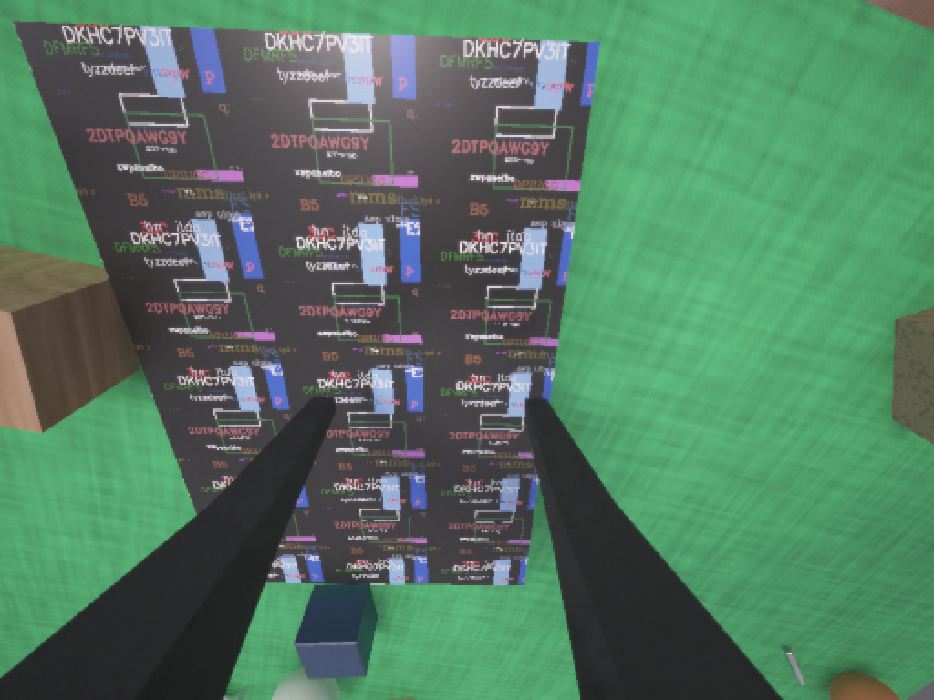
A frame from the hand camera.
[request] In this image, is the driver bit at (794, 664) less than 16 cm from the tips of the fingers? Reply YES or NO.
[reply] NO
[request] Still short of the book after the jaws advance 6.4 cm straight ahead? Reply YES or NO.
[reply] NO
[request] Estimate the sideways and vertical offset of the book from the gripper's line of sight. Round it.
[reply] left 3 cm and up 4 cm
